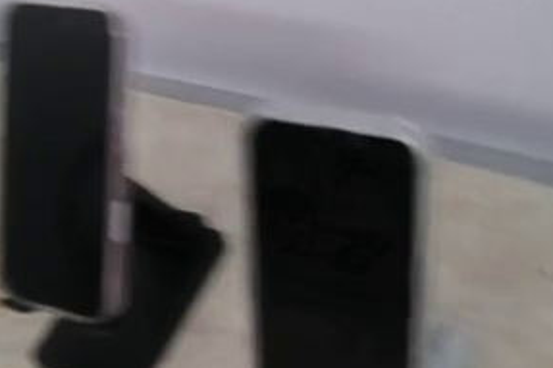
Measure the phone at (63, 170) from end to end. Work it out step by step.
True span ≈ 14.6 cm
Endpoints: (63, 6), (63, 313)
Apparent span = 313 − 6 = 307 px
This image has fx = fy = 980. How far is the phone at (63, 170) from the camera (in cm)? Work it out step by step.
Distance = focal length × true span / apparent span = 980 × 14.6 / 307 = 46.6 cm
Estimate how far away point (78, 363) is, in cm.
51.6
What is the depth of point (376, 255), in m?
0.359
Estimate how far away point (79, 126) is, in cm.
44.5
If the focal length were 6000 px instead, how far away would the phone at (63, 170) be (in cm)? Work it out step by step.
Distance = focal length × true span / apparent span = 6000 × 14.6 / 307 = 285.3 cm
